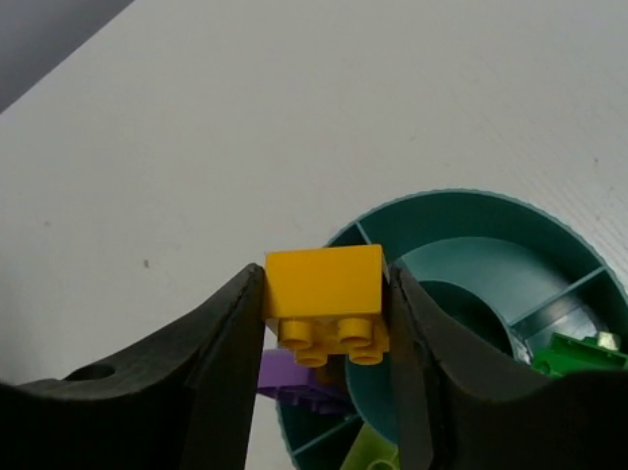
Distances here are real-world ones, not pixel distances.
Operator: Next, the distance between the spot at pixel column 139, row 38 and the spot at pixel column 615, row 163.
Robot: ~412 mm
Operator: Between the spot at pixel column 332, row 305 and the spot at pixel column 139, row 38, which is at greater depth?
Robot: The spot at pixel column 139, row 38
Operator: Which is the more faraway one, the spot at pixel column 103, row 198 or the spot at pixel column 615, row 163?
Robot: The spot at pixel column 103, row 198
Operator: Tell me how far into the scene the spot at pixel column 528, row 6 sits, measured from the camera.
Robot: ~334 mm
Operator: what is distance of the spot at pixel column 402, row 46 to the camera
Robot: ~367 mm
Operator: Give me the direct distance from the spot at pixel column 103, row 198 to the spot at pixel column 402, row 46.
Robot: ~270 mm
Operator: depth from camera for the spot at pixel column 364, row 158
Robot: ~355 mm
